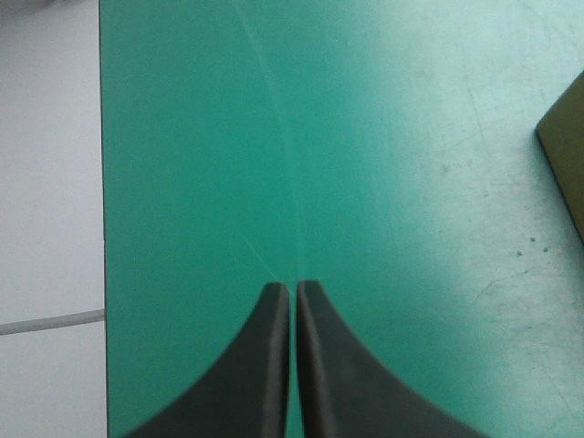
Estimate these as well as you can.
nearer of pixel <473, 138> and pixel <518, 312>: Pixel <518, 312>.
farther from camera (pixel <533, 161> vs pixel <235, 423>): Pixel <533, 161>.
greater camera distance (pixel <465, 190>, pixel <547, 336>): Pixel <465, 190>.
